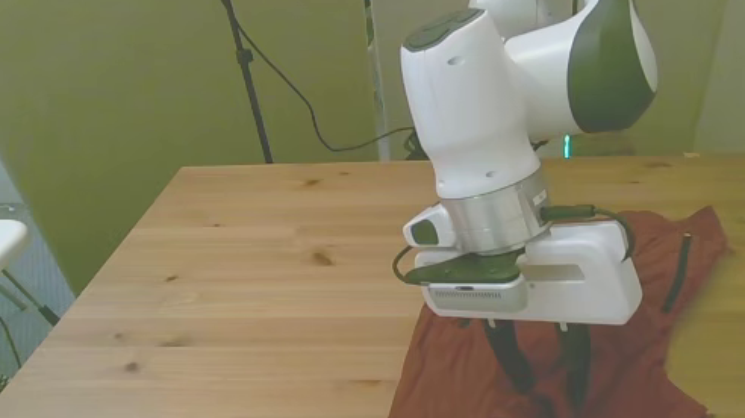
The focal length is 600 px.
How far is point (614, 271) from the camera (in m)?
0.442
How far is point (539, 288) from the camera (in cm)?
48.5
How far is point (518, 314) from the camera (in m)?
0.511
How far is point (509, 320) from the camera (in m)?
0.554
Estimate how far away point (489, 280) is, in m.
0.514
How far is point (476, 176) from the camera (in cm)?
45.0
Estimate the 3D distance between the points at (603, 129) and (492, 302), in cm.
17.4
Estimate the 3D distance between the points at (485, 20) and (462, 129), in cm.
8.2
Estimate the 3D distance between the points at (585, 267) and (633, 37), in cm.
18.0
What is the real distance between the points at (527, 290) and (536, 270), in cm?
2.1
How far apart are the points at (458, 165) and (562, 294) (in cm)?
13.2
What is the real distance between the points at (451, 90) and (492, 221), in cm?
10.4
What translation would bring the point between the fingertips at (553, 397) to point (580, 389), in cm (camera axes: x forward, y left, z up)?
-3.9, -1.6, 1.9
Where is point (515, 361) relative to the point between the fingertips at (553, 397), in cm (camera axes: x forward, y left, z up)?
0.4, 3.5, 3.3
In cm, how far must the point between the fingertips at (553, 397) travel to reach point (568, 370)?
5.5
